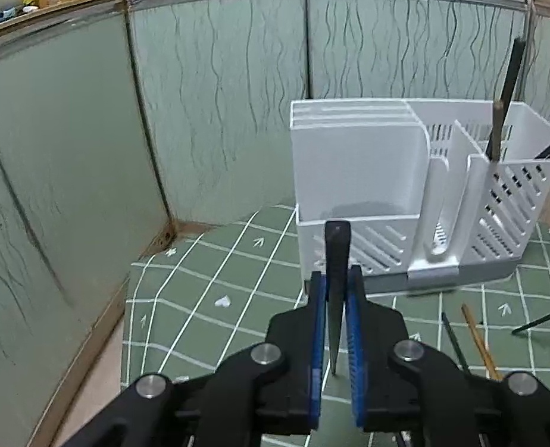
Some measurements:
**Question:** From the camera's point of view, is the spot at pixel (85,344) or the spot at pixel (508,33) farther away?
**Answer:** spot at pixel (85,344)

**Question:** what depth is the spot at pixel (33,224) at
(in inches)
**Answer:** 24.1

**Question:** What distance separates the spot at pixel (508,33) from the spot at pixel (77,225)? (in inches)
**Answer:** 39.0

**Question:** Would the spot at pixel (461,253) be more than 28 in from the camera in this shot? Yes or no?
**Answer:** No.

**Question:** i need the depth for the spot at pixel (42,375)
(in inches)
**Answer:** 24.8

**Question:** So how far away from us is the spot at pixel (77,225) in this picture? (in inches)
**Answer:** 29.1

**Question:** What distance separates the spot at pixel (519,178) from the camera? (in inches)
**Answer:** 10.3

